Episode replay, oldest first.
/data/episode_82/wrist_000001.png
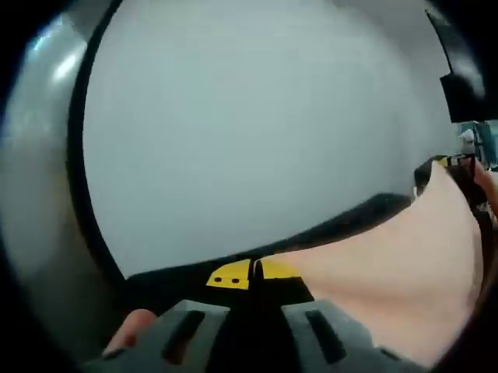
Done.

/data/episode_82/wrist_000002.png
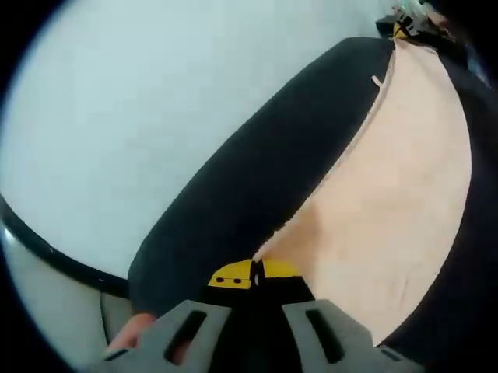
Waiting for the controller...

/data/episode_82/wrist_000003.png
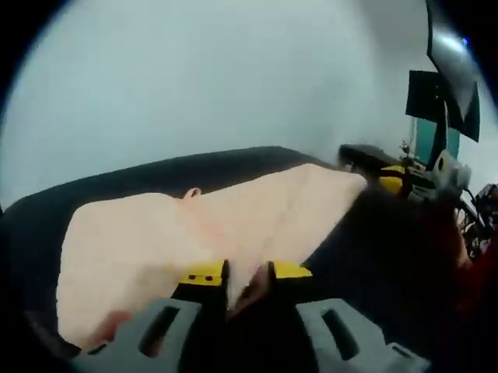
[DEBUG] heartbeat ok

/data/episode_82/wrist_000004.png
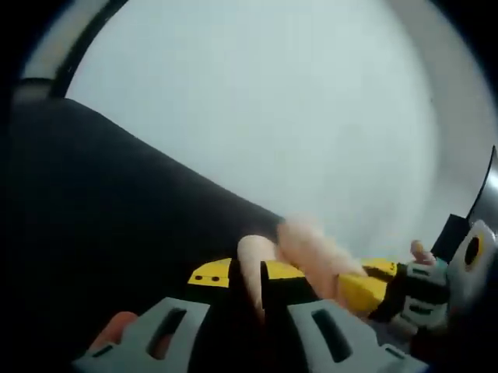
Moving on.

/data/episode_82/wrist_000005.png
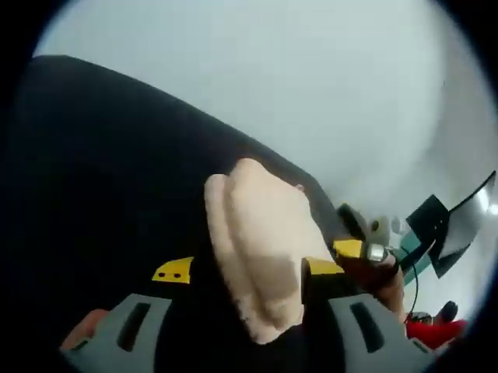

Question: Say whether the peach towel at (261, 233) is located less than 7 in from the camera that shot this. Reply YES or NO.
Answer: YES

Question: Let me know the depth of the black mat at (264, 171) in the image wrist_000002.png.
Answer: 9.6 in

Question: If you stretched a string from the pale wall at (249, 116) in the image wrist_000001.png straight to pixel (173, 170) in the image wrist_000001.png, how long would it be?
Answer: 10.6 in

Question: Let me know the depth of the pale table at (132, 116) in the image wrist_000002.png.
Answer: 8.7 in

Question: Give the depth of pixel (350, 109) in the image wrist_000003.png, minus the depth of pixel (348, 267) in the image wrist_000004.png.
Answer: 30.5 in

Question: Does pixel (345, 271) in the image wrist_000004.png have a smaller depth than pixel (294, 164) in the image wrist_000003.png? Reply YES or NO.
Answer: YES

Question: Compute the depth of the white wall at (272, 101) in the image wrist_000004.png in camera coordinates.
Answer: 15.1 in

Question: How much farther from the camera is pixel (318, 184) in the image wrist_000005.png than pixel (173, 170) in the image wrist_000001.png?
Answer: 12.0 in

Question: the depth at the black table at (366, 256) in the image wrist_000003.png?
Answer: 5.9 in

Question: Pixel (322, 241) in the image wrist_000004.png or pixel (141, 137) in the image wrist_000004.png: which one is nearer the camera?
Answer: pixel (322, 241) in the image wrist_000004.png

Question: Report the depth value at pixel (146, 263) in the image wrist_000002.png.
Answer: 11.7 in

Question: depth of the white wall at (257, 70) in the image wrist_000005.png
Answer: 12.2 in

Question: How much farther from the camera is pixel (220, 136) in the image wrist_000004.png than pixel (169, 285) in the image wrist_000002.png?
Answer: 6.4 in

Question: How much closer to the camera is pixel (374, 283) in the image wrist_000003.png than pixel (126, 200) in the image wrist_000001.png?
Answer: 10.4 in

